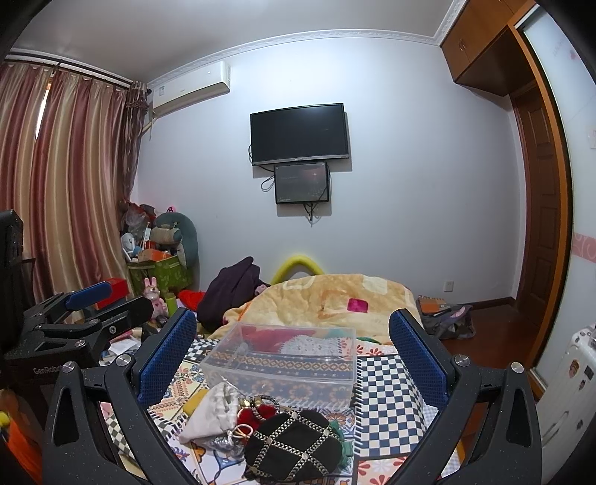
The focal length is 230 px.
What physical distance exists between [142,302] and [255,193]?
1.721 meters

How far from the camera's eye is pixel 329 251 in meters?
1.757

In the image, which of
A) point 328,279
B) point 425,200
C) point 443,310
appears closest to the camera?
point 328,279

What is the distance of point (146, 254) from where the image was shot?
152.6 cm

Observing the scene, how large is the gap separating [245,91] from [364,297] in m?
1.840

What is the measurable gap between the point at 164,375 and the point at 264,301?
94.4cm

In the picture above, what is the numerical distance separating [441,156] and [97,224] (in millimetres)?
2826

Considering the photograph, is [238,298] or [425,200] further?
[425,200]

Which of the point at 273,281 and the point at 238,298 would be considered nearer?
the point at 238,298

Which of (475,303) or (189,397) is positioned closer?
(189,397)

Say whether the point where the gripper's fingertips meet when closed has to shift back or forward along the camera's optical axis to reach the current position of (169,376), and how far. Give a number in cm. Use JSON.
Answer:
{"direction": "back", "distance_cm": 4.8}

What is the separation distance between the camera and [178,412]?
29.5cm

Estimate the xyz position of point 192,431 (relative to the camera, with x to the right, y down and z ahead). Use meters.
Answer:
(-0.142, 0.263, 0.230)

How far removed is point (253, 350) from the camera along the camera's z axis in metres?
0.492

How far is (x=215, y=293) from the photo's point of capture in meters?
1.075

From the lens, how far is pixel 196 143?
5.910 feet

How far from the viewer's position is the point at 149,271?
1.550 m

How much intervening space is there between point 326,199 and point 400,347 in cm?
158.2

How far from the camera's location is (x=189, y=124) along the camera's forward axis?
178.1 centimetres

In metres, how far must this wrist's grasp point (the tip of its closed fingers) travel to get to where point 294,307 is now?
0.847

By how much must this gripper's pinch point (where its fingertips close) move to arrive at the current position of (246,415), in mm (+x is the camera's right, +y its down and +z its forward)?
(-67, 209, 138)

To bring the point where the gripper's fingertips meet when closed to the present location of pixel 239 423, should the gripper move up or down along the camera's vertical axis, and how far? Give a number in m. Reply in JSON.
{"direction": "down", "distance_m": 0.212}

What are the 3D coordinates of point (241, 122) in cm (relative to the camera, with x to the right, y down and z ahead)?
(-41.1, -104.4, 169.2)

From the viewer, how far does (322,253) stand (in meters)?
1.770

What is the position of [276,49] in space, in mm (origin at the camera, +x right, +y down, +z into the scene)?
(-128, -1780, 1496)

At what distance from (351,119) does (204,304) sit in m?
1.606

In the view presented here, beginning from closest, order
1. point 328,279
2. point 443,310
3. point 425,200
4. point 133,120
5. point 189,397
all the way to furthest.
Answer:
point 189,397
point 328,279
point 443,310
point 425,200
point 133,120
